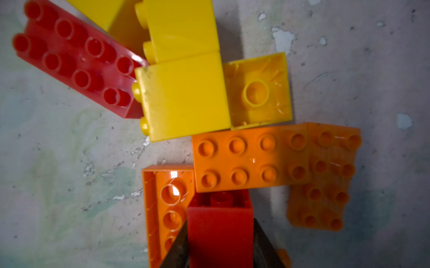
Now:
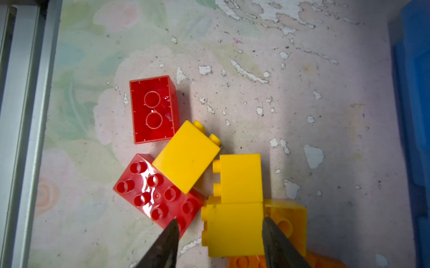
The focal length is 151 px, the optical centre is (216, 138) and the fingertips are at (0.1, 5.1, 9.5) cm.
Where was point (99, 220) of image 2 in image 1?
[31, 120]
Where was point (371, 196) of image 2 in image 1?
[399, 35]
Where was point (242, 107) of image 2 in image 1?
out of view
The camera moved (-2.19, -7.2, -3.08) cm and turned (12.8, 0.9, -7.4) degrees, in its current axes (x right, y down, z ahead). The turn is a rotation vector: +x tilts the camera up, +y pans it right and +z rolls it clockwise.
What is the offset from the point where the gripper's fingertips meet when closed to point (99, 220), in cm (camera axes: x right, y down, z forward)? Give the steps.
In image 1: (31, 120)
Lens distortion: small
With the camera's turn undone = (31, 120) rotated by (-12.8, -0.9, 7.4) degrees = (30, 130)
Shift in y = 130 - 220 = -90 px
Pixels from centre = 130 - 138 = -8 px
Depth = (focal length × move down - pixels from centre × move ahead) / shift = (151 × (-7.2) - (-8) × (-3.08)) / (-90) = (-1087.2 - 24.64) / (-90) = -1111.84 / (-90) = 12.4 cm
Right of the camera ≈ -9.7 cm
Down from the camera ≈ 6.4 cm
From the fingertips = (right, down, depth) - fingertips = (-9.7, 6.4, 12.4) - (0.1, 5.1, 9.5) = (-9.8, 1.3, 2.9) cm
Would the fingertips close on that exact spot? no
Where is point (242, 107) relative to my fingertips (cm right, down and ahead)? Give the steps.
In image 1: out of view, so can't triangulate
Depth by eye ≈ 14.4 cm
Right of the camera ≈ 2.5 cm
Down from the camera ≈ -2.7 cm
From the fingertips = (right, down, depth) - fingertips = (2.5, -2.7, 14.4) - (0.1, 5.1, 9.5) = (2.4, -7.8, 4.9) cm
Would the fingertips close on that exact spot? no
